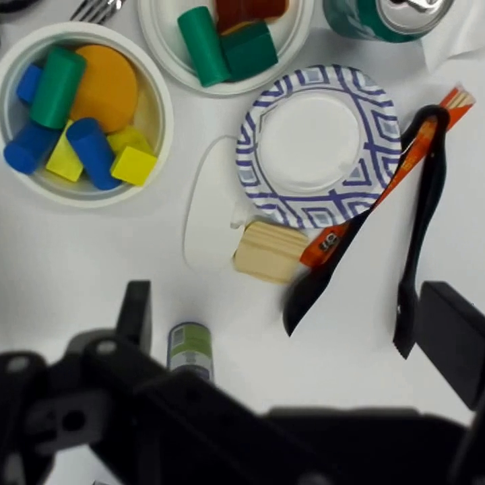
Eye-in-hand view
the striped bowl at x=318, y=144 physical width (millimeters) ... 151
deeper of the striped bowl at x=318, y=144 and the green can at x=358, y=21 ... striped bowl
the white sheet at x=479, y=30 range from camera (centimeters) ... 42.5
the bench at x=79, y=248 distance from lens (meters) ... 0.529
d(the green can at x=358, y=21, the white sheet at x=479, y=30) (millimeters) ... 143
